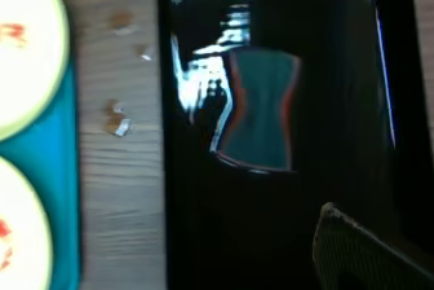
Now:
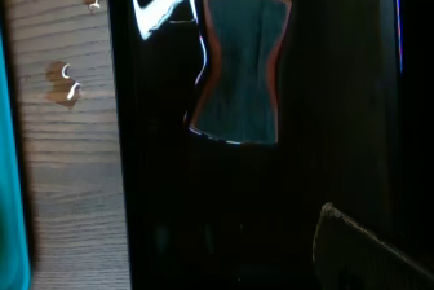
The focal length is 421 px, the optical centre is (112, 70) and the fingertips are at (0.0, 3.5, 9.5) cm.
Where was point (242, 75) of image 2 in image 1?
[261, 113]
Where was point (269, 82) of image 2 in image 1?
[283, 120]
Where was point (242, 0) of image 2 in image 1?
[260, 55]
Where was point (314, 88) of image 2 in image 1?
[320, 127]
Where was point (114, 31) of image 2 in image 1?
[162, 76]
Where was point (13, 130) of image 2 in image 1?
[75, 153]
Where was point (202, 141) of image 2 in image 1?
[228, 167]
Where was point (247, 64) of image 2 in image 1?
[264, 105]
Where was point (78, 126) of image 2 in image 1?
[125, 153]
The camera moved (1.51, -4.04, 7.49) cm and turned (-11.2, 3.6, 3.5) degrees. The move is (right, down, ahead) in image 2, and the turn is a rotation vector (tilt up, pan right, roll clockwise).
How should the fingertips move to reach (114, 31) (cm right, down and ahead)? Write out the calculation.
Same point in image 1: (162, 76)
Lens distortion: small
Without the rotation = (162, 76) rotated by (11.2, -3.6, -3.5) degrees = (134, -9)
Parallax in y = -9 - 31 = -40 px
Pixels from centre = -9 - 70 = -79 px
Depth = (focal length * move down - pixels from centre * move ahead) / parallax = (421 * (-4.04) - (-79) * 7.49) / (-40) = (-1700.84 - (-591.71)) / (-40) = -1109.13 / (-40) = 27.7 cm
Right of the camera = (x - centre x) * depth / focal length = (114 - 112) * 27.7 / 421 = 0.1 cm
Down from the camera = (y - centre y) * depth / focal length = (31 - 70) * 27.7 / 421 = -2.6 cm
Offset = (right, down, depth) - fingertips = (0.1, -2.6, 27.7) - (0.0, 3.5, 9.5) = (0.1, -6.1, 18.2) cm
Between the fingers? no
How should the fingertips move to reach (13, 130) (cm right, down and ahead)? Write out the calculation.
Same point in image 1: (75, 153)
Lens distortion: small
Without the rotation = (75, 153) rotated by (11.2, -3.6, -3.5) degrees = (52, 73)
Parallax in y = 73 - 130 = -57 px
Pixels from centre = 73 - 70 = 3 px
Depth = (focal length * move down - pixels from centre * move ahead) / parallax = (421 * (-4.04) - 3 * 7.49) / (-57) = (-1700.84 - 22.47) / (-57) = -1723.31 / (-57) = 30.2 cm
Right of the camera = (x - centre x) * depth / focal length = (13 - 112) * 30.2 / 421 = -7.1 cm
Down from the camera = (y - centre y) * depth / focal length = (130 - 70) * 30.2 / 421 = 4.3 cm
Offset = (right, down, depth) - fingertips = (-7.1, 4.3, 30.2) - (0.0, 3.5, 9.5) = (-7.1, 0.8, 20.7) cm
Between the fingers? no
